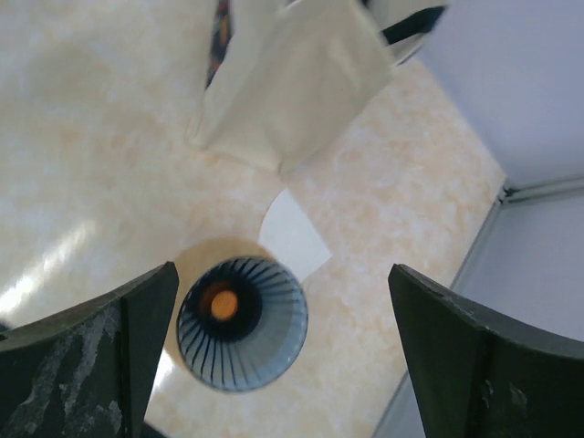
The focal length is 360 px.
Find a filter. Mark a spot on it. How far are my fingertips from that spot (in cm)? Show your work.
Where the fingertips would meet: at (282, 270), depth: about 14.9 cm
Filter: at (242, 323), depth: about 31.4 cm
Ahead = object depth - fingertip depth = 31.4 - 14.9 = 16.5 cm
Right of the fingertips: about -4.0 cm
Down from the fingertips: about 6.9 cm
Total distance = sqrt(ahead^2 + right^2 + down^2) = sqrt(16.5^2 + (-4.0)^2 + 6.9^2) = 18.3 cm
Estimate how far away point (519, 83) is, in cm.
59.5
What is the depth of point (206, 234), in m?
0.443
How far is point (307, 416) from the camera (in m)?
0.472
